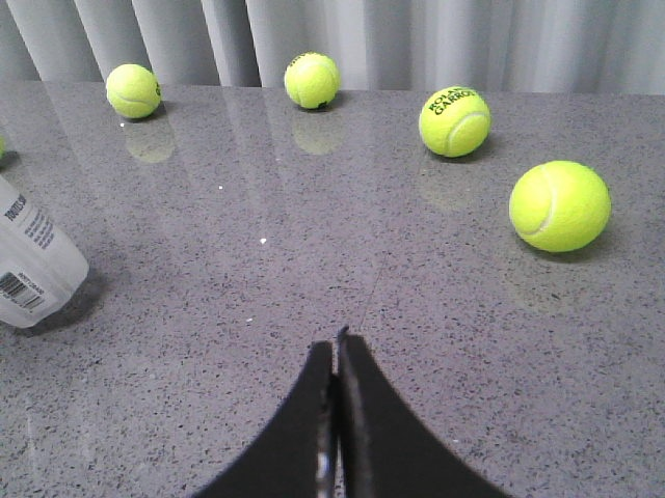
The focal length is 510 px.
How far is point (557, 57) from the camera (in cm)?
58.4
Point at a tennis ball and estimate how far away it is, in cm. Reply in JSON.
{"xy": [559, 208], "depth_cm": 34.6}
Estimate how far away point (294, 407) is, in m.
0.085
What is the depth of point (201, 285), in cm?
38.7
